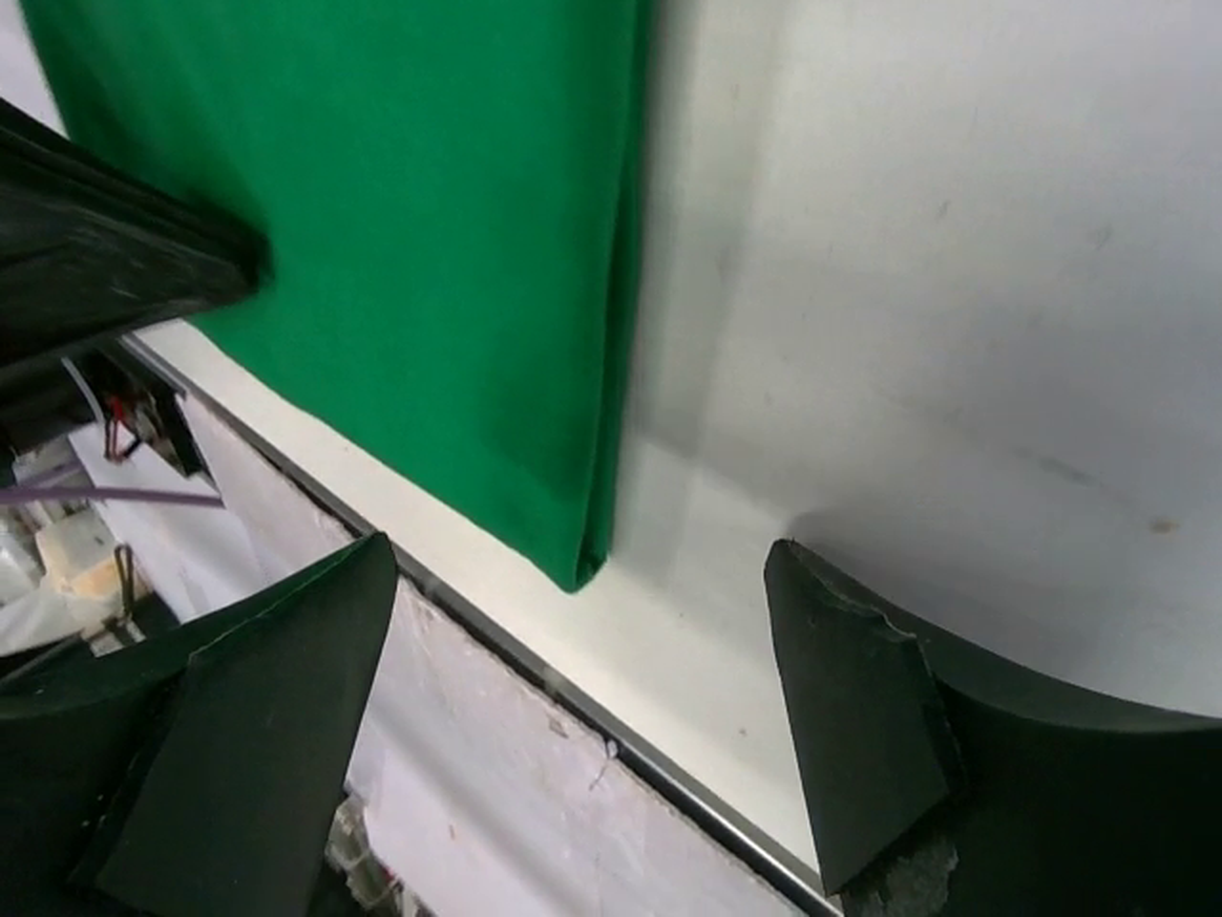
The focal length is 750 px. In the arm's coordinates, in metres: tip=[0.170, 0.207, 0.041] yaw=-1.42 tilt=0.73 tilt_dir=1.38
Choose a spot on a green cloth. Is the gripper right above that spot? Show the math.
Green cloth: pixel (430, 153)
Spot straight below the gripper: (664, 487)
Gap right in the image ≈ -0.046 m
Gap up in the image ≈ 0.066 m
Image right, in the arm's axes = (cos(yaw), sin(yaw)) = (cos(-1.42), sin(-1.42)) = (0.150, -0.989)
Image up, in the arm's axes = (-sin(yaw), cos(yaw)) = (0.989, 0.150)
Move = gap right * image right + gap up * image up = -0.046 * (0.150, -0.989) + 0.066 * (0.989, 0.150) = (0.058, 0.055) m
New position = tip + move = (0.170, 0.207) + (0.058, 0.055) = (0.228, 0.262) m
Distance to move = sqrt(0.058^2 + 0.055^2) = 0.080 m
Lined up (within 0.02 m)? 0.080 >= 0.02, so no
